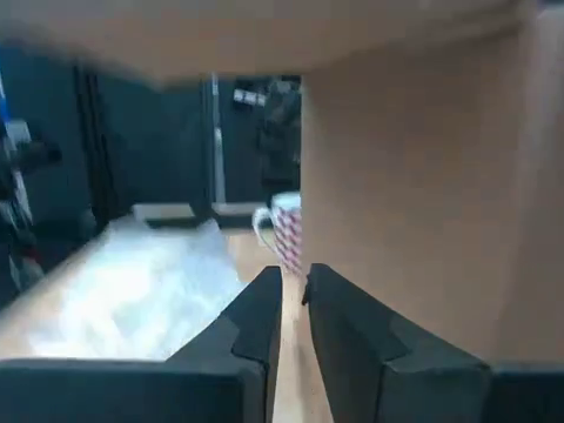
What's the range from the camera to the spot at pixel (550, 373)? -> Depth: 3.6 centimeters.
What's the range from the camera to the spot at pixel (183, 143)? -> Depth: 76.5 centimeters.
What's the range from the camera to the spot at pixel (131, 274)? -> Depth: 64.2 centimeters.
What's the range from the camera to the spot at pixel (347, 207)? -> Depth: 21.4 centimeters.
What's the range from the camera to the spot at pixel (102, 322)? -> Depth: 49.4 centimeters.
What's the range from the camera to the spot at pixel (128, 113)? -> Depth: 75.2 centimeters.
